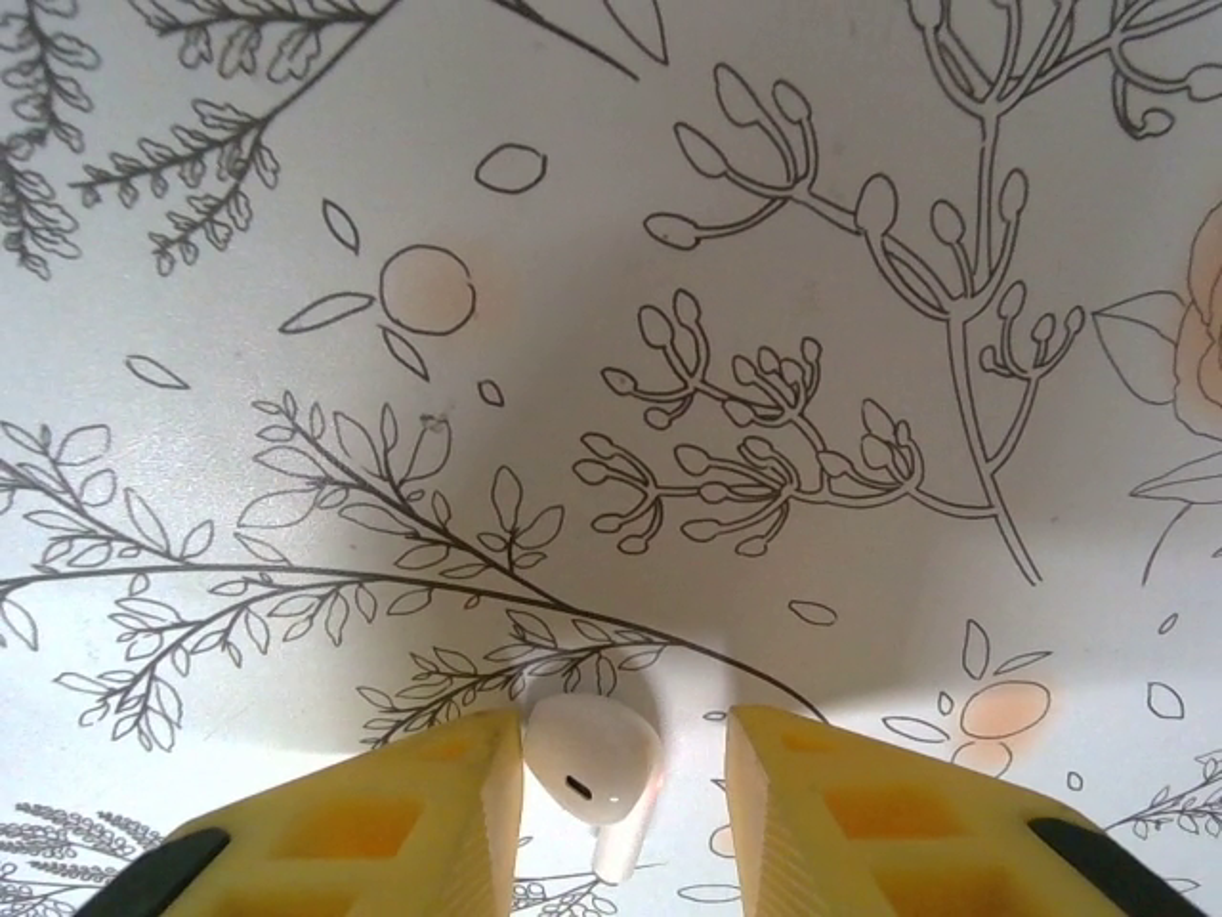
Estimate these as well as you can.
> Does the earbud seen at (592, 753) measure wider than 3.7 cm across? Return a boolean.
False
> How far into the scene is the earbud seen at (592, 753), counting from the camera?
95 mm.
